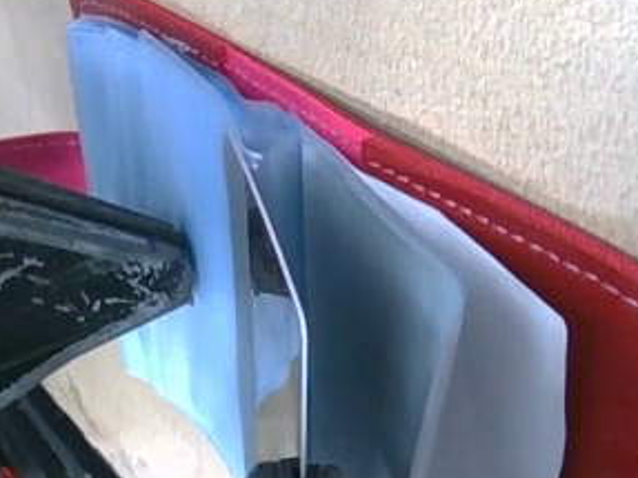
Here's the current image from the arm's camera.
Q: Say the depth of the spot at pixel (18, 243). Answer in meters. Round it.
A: around 0.18 m
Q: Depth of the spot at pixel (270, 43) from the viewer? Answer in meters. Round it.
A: around 0.16 m
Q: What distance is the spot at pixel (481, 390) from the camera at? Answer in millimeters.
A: around 131 mm
